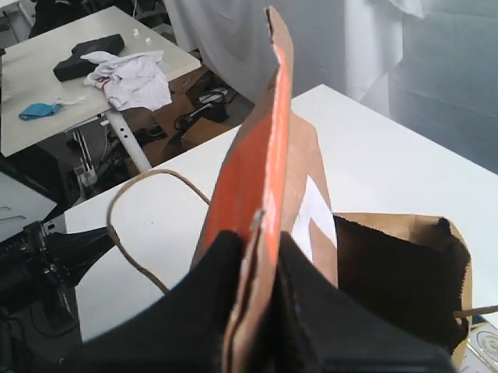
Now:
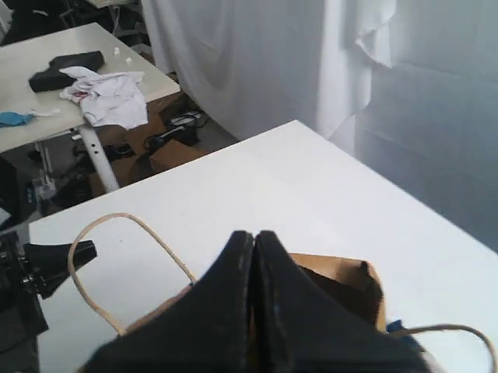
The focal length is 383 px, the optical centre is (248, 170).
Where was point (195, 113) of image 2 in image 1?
[222, 89]
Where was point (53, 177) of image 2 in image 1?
[92, 164]
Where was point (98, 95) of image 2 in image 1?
[120, 79]
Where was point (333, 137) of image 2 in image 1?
[365, 99]
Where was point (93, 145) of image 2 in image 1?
[122, 129]
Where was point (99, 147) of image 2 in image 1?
[128, 131]
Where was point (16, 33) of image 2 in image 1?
[41, 25]
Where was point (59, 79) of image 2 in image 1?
[82, 66]
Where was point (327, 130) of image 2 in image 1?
[358, 93]
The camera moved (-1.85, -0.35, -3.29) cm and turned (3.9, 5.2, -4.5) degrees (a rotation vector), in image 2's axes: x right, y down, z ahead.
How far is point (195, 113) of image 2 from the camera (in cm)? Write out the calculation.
Match in image 1: (222, 89)
Lens distortion: small
Corrected for the turn = (222, 89) rotated by (-3.9, -5.2, 4.5) degrees = (193, 112)
Shift in x = 193 - 195 = -2 px, too small to triangulate
Depth ~ 281.6 cm
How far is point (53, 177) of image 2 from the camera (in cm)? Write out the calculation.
Match in image 1: (92, 164)
Lens distortion: small
Corrected for the turn = (92, 164) rotated by (-3.9, -5.2, 4.5) degrees = (50, 176)
Shift in x = 50 - 53 = -3 px, too small to triangulate
Depth ~ 244.7 cm
